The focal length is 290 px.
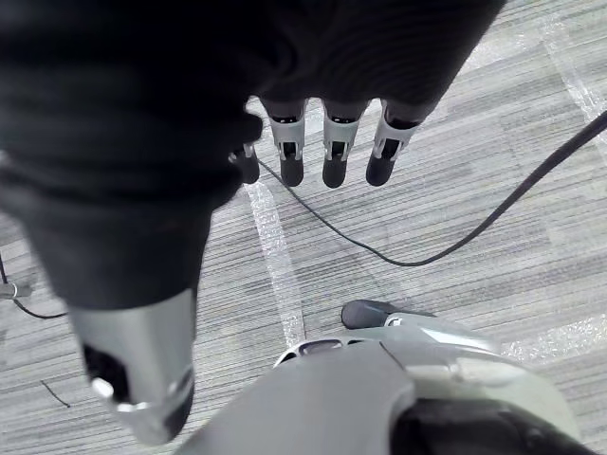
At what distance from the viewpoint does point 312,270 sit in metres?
0.676

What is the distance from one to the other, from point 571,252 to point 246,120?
0.755 meters

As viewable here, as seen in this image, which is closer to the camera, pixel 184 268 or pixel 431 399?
pixel 184 268

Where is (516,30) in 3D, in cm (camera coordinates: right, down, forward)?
(52.5, -49.5, 66.9)

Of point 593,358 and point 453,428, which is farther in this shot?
point 593,358

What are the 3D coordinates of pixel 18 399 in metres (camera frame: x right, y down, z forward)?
(-0.754, 0.438, 0.758)

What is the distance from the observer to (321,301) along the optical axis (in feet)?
2.160

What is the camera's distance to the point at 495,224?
23.75 inches

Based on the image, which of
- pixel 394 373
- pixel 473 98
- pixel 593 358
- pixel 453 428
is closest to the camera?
pixel 453 428

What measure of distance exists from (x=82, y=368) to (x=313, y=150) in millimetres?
818

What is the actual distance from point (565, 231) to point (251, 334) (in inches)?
27.66

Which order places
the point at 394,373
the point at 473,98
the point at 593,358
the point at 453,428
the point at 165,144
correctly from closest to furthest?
the point at 165,144 < the point at 453,428 < the point at 394,373 < the point at 593,358 < the point at 473,98

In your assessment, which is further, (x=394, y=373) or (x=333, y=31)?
(x=394, y=373)

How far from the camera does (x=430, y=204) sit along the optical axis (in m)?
0.641

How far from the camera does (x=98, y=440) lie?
2.276ft

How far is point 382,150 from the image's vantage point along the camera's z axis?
0.150 m

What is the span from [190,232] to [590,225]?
0.794 metres

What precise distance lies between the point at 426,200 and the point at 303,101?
59.7cm

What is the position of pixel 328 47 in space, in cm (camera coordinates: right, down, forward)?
(0.8, -4.4, 6.6)

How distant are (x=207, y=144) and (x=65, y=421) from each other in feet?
3.275

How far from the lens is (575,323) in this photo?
0.546 metres

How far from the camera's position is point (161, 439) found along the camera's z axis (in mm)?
87

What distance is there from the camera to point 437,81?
0.081 metres
